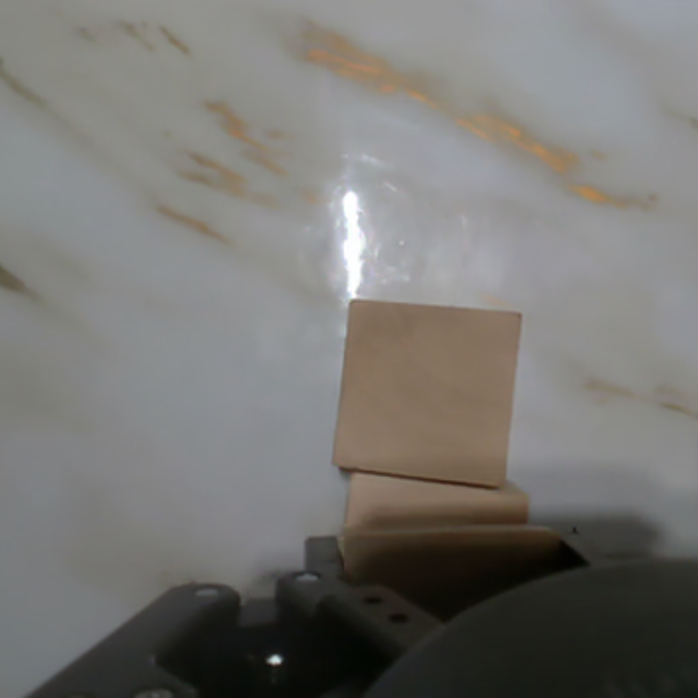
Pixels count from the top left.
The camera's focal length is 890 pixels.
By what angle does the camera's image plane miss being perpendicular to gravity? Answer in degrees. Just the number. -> 3
